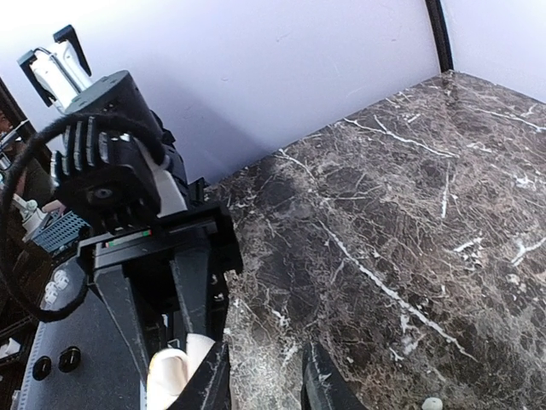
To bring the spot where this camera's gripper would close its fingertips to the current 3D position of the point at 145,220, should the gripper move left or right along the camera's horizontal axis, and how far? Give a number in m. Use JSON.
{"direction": "left", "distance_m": 0.055}

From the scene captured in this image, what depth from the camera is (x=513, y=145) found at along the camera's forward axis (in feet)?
1.12

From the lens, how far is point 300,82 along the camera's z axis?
2.030 feet

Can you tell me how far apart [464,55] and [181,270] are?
81.2cm

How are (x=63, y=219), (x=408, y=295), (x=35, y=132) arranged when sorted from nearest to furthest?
(x=408, y=295)
(x=35, y=132)
(x=63, y=219)

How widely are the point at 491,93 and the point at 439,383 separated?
1.885 feet

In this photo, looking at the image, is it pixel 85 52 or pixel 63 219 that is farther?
pixel 63 219

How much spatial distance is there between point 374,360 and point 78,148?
0.28 meters

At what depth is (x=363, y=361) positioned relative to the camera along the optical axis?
246 millimetres

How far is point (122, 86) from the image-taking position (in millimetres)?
169

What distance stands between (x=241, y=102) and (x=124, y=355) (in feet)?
1.77

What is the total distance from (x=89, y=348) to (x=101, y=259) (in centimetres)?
39.3

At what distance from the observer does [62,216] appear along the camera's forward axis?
0.71 metres

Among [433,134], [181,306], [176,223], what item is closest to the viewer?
[181,306]

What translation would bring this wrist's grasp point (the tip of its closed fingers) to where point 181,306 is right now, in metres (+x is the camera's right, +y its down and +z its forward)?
(-0.042, -0.002, 0.041)

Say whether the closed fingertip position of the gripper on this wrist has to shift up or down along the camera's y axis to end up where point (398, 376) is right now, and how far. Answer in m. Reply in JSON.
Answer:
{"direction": "down", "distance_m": 0.105}

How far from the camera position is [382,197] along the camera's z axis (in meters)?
0.40

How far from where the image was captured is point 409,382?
0.21 metres

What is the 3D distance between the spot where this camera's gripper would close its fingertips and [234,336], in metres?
0.26

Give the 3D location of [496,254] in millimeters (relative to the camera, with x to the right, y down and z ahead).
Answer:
(257, 55, 252)

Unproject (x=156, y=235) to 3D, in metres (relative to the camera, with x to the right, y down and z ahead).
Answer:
(-0.061, 0.017, 0.157)

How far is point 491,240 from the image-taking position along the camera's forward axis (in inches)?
10.48

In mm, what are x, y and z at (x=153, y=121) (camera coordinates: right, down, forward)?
(-83, -63, 203)

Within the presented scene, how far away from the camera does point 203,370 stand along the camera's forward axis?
7.3 cm

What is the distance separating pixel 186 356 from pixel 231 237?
3.08 inches

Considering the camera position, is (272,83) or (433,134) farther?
(272,83)

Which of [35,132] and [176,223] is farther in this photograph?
[35,132]
